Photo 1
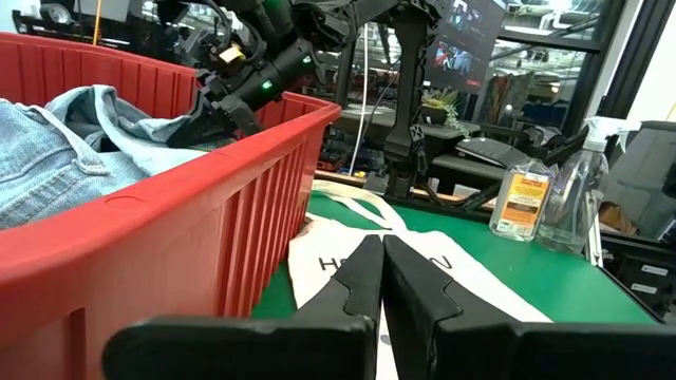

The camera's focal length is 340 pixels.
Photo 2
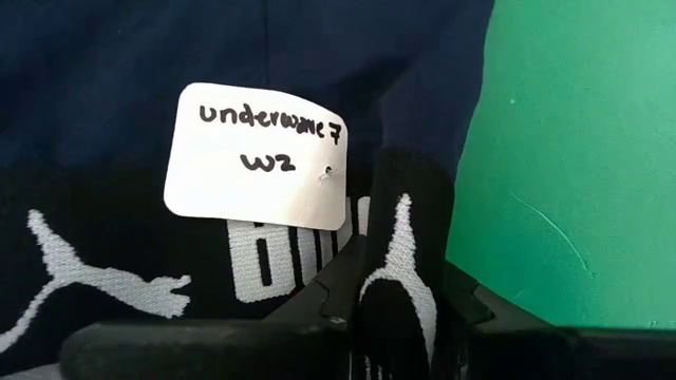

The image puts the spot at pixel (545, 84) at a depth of 10.0 cm.
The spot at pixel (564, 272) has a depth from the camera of 10.0 cm.
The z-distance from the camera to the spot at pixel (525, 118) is 10.0 cm.
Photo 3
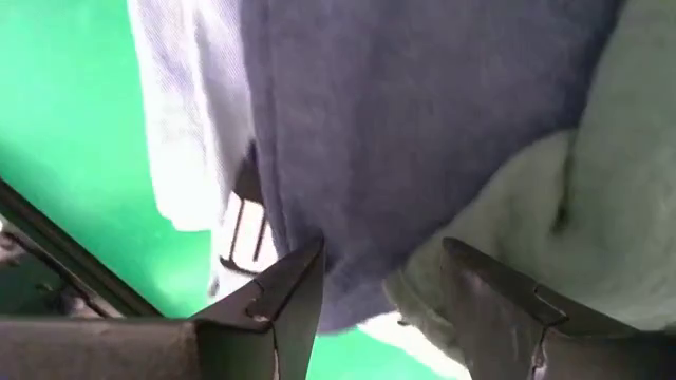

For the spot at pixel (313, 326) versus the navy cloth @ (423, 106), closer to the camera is the spot at pixel (313, 326).
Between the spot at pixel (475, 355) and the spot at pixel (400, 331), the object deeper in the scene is the spot at pixel (400, 331).
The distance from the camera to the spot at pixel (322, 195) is 11.4 cm.
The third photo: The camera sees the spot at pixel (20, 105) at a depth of 21.0 cm.
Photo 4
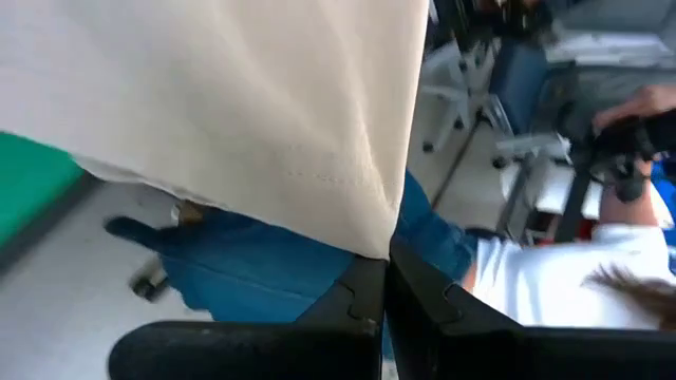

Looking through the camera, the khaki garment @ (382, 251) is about 9.1 cm away.
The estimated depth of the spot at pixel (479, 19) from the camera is 59.8 cm.
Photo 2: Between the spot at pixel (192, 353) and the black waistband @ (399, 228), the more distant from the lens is the black waistband @ (399, 228).
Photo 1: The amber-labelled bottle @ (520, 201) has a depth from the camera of 65.3 cm.
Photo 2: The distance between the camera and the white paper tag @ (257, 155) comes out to 10.3 cm.
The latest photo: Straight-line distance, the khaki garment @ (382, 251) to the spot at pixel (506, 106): 172.2 cm.
